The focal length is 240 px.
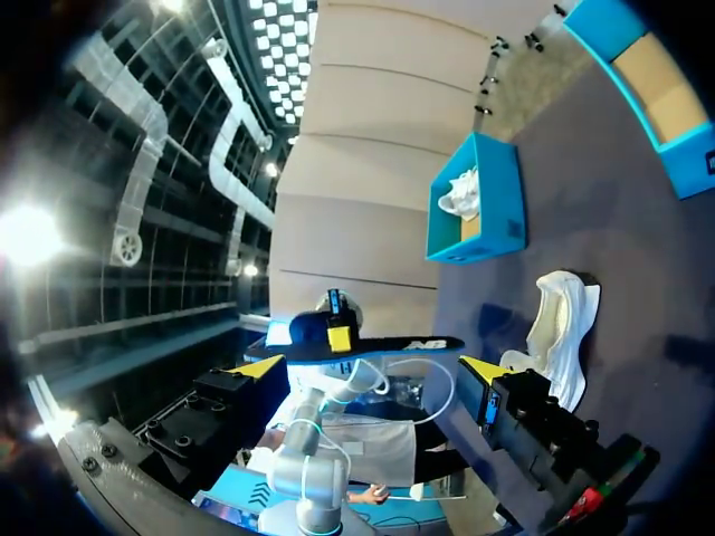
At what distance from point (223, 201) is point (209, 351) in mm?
3689

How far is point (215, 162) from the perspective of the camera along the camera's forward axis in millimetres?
3865

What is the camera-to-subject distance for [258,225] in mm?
6157

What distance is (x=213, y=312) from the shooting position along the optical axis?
4.896 meters

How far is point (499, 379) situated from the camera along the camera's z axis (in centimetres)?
7.7

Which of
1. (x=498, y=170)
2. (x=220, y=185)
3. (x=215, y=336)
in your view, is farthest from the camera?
(x=215, y=336)

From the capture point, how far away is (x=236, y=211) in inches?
207.85

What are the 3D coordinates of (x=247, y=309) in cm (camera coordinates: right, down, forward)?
(-358.9, 99.8, 599.2)

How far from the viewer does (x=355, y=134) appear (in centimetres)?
206.0

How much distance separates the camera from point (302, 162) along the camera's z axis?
1.923m

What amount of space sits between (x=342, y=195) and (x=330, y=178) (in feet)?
0.737

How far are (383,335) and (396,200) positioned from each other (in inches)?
48.67

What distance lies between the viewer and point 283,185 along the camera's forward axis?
1.825 m

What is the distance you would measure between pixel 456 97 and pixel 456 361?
2494mm

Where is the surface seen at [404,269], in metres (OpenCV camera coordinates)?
(0.280, -0.046, 2.074)

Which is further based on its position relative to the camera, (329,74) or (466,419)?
(329,74)

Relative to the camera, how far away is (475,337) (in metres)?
0.673

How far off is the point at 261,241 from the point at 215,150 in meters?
3.214

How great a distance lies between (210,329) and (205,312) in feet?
1.483

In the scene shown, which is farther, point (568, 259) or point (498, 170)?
point (498, 170)

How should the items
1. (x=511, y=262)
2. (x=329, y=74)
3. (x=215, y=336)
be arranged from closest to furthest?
(x=511, y=262) < (x=329, y=74) < (x=215, y=336)

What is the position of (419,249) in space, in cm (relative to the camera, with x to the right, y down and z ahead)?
(40.7, -22.4, 204.4)

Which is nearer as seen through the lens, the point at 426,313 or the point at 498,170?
the point at 498,170
